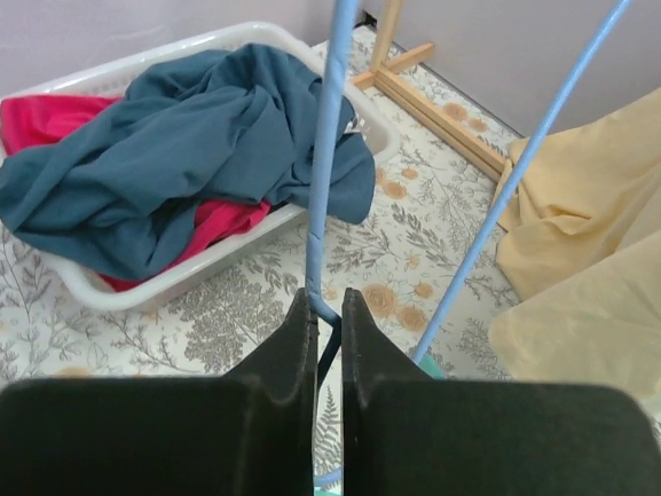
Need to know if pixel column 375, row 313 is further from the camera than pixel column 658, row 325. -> yes
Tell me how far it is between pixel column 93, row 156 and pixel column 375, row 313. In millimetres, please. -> 301
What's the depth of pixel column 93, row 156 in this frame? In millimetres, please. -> 349
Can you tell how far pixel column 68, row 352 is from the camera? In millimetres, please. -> 413
